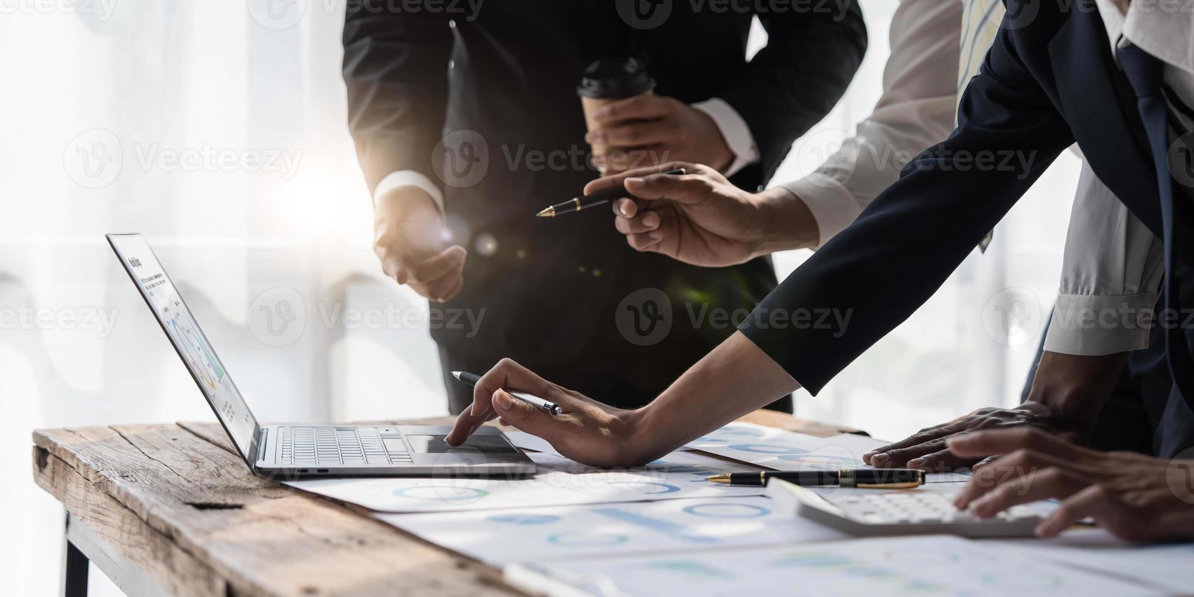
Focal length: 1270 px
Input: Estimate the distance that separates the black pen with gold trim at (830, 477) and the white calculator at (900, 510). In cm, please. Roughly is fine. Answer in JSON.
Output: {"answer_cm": 11}
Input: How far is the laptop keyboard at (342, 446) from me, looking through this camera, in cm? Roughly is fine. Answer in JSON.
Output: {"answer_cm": 99}
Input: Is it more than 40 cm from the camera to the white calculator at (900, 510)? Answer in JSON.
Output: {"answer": true}
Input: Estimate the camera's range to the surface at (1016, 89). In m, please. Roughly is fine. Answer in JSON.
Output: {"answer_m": 0.99}
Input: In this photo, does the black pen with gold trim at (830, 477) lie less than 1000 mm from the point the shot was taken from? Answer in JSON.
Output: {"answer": true}
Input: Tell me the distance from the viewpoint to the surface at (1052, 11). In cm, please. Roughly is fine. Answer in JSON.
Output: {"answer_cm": 92}
